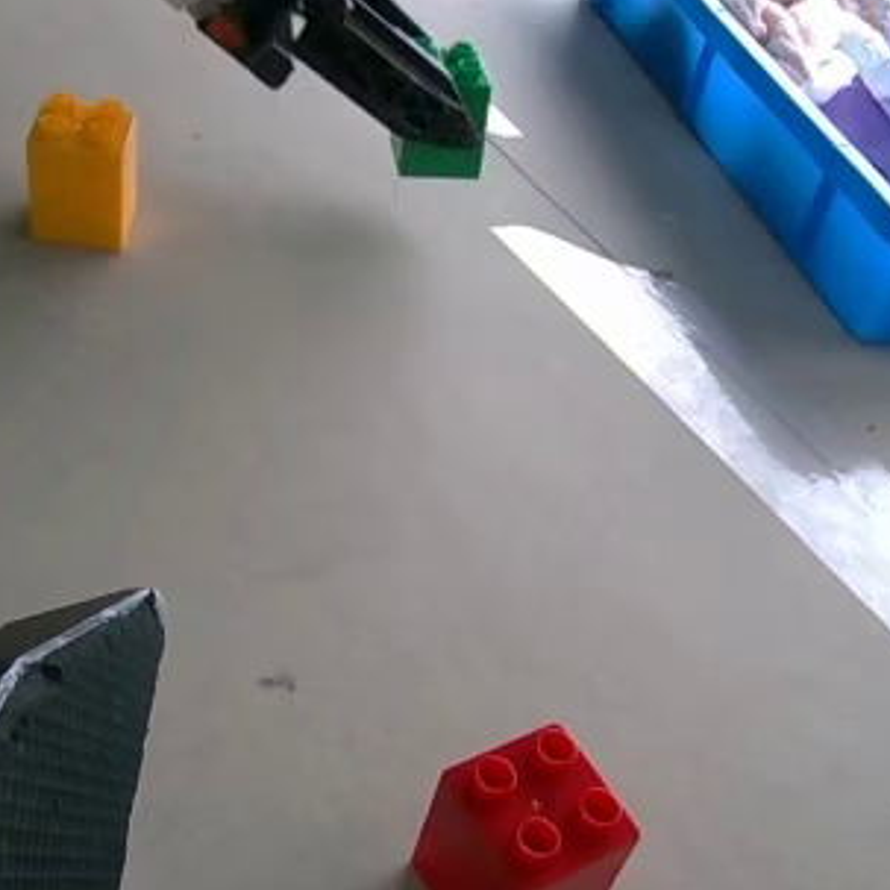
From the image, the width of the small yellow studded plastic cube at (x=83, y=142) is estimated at 33 mm.
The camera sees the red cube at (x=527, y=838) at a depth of 226 mm.
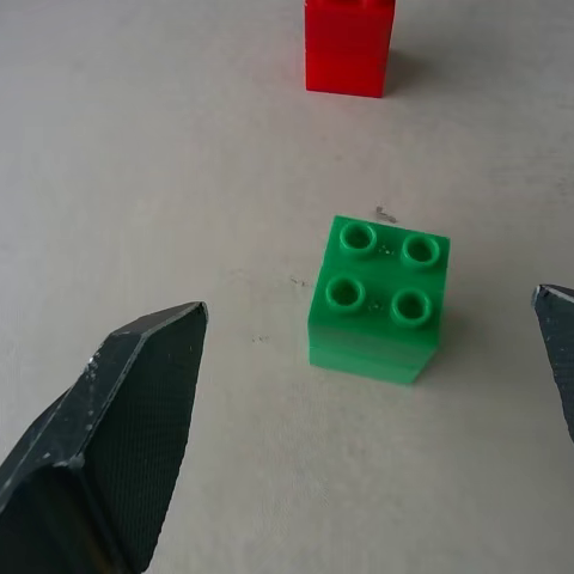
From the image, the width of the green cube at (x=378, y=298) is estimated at 30 mm.
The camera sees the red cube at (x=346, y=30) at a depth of 161 mm.
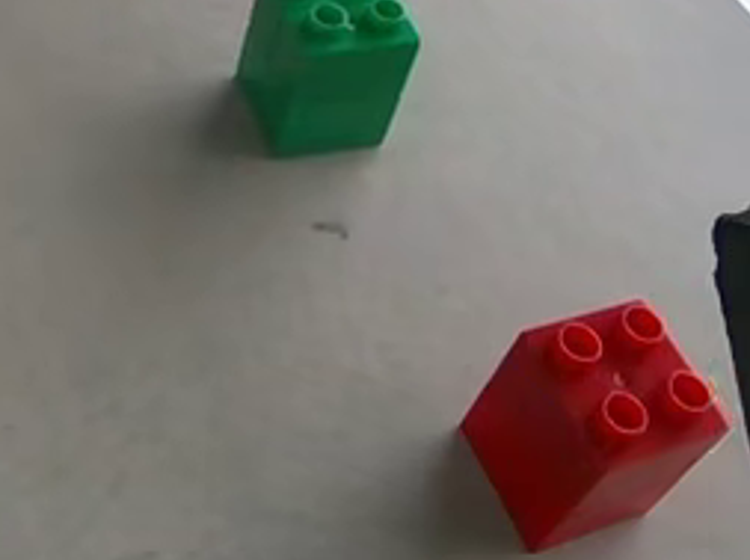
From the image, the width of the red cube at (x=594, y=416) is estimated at 46 mm.
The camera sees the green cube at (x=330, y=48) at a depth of 273 mm.
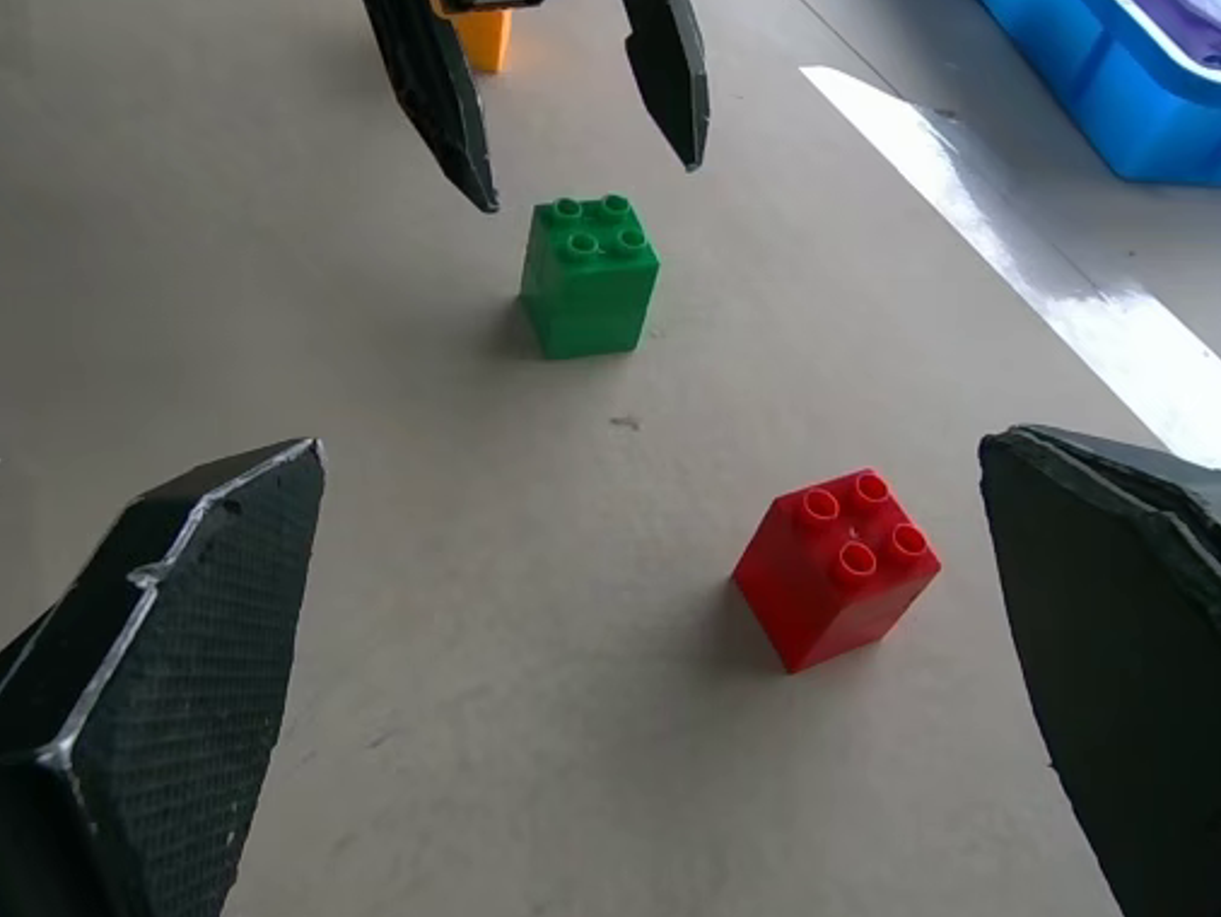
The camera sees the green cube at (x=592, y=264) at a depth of 276 mm.
